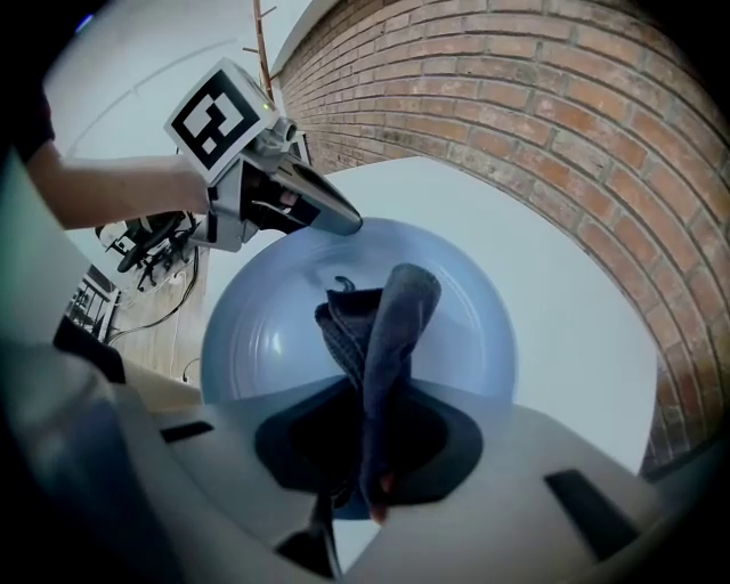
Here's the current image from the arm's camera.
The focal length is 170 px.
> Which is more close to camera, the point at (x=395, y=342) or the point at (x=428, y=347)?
The point at (x=395, y=342)
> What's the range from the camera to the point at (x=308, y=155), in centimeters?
134.5 centimetres
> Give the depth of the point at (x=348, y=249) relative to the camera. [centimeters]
19.0 centimetres
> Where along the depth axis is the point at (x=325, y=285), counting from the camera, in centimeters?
17.9 centimetres
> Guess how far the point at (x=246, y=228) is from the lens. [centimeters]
14.2 centimetres
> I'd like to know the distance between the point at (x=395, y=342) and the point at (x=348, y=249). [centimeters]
12.8 centimetres
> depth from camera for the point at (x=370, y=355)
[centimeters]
9.6 centimetres
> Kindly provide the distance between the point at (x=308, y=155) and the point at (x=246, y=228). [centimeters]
179.2 centimetres
